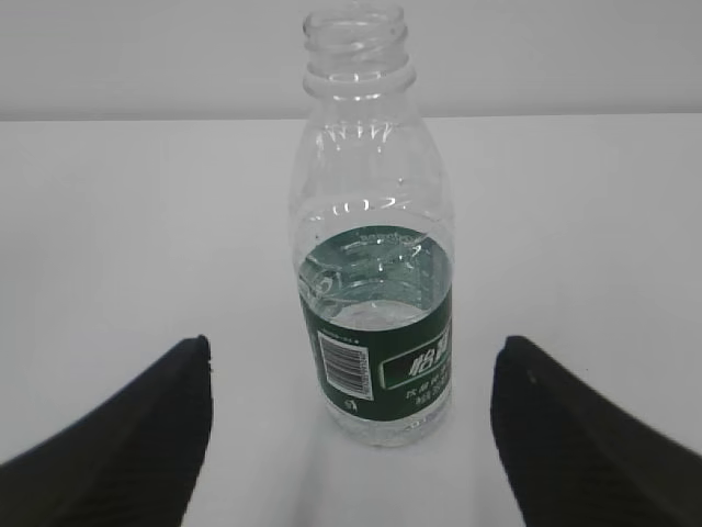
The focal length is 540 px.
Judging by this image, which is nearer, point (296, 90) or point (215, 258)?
point (215, 258)

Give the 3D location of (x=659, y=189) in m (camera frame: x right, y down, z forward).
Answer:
(0.210, -0.037, 0.373)

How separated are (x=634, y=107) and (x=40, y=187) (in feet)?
1.70

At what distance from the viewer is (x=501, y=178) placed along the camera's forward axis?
403mm

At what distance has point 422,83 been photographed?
496mm

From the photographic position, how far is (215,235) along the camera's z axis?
37.6cm

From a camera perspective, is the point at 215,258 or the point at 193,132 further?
the point at 193,132

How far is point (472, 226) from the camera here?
0.36 meters

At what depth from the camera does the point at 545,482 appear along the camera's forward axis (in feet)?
0.30

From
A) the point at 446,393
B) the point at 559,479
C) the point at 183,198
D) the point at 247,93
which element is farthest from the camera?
the point at 247,93

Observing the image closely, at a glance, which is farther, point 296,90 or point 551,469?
point 296,90

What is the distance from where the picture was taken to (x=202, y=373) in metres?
0.11

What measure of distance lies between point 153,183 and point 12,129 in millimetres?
224

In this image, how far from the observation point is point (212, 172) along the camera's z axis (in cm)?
44.7

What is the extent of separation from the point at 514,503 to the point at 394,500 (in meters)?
0.05

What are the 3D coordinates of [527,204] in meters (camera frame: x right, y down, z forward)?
(0.120, -0.027, 0.373)

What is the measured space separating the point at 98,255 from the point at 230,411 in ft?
0.57

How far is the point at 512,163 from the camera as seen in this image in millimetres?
420

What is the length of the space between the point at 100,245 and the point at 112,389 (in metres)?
0.14

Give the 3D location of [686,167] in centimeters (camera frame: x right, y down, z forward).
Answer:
(24.0, -5.5, 39.2)

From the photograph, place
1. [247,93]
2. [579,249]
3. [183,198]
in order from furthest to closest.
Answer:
1. [247,93]
2. [183,198]
3. [579,249]

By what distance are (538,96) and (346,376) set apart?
381 mm

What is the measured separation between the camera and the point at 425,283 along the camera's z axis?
189 millimetres
